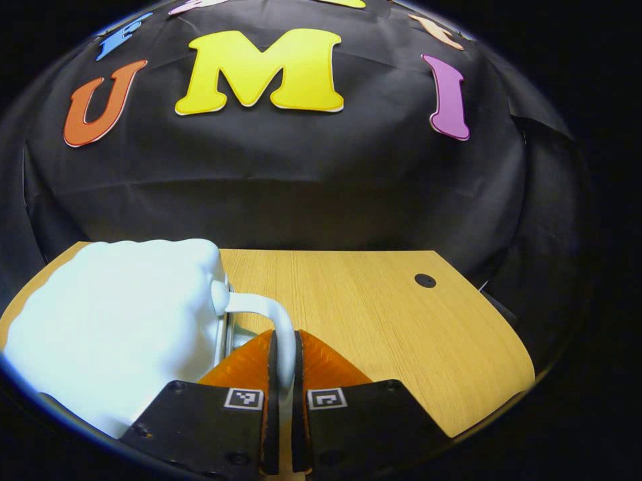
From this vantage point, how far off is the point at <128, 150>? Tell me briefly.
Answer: The point at <128, 150> appears at a camera distance of 28.6 cm.
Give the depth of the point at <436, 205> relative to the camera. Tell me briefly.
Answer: The point at <436, 205> sits 49.7 cm from the camera.
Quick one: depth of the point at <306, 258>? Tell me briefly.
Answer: From where the picture was taken, the point at <306, 258> is about 46.7 cm away.
